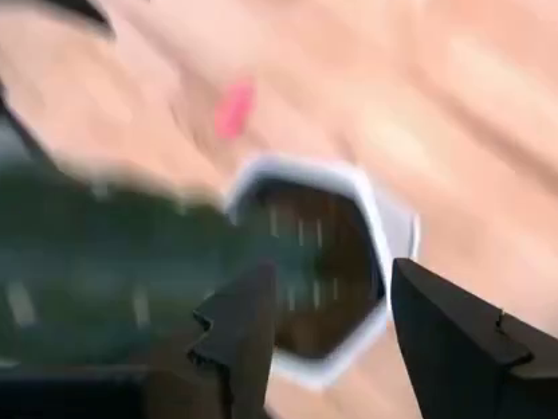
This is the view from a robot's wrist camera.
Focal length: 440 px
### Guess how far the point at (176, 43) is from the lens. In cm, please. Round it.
47 cm

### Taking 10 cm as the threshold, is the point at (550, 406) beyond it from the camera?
no

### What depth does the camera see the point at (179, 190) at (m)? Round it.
0.47 m

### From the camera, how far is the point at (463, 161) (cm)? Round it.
34 cm

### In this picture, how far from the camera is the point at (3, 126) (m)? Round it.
0.60 m

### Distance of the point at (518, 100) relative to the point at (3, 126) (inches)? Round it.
25 in

